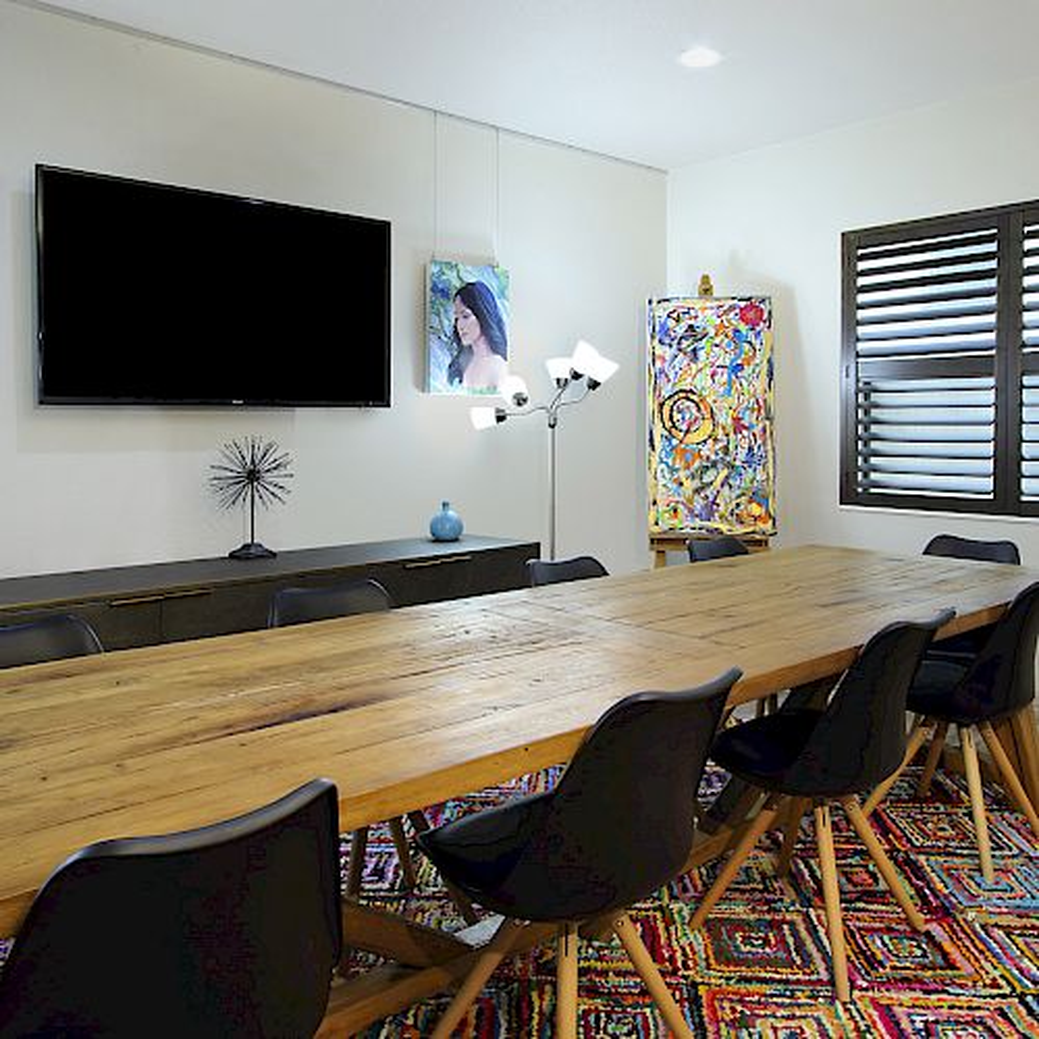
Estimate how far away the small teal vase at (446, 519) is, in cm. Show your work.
Edges: (445, 500), (445, 542)
Real span ≈ 19.7 cm
Span in the image = 542 - 500 = 42 px
Focal length ≈ 1050 px
Distance = focal length * real span / span in the image = 1050 * 19.7 / 42 = 492.5 cm
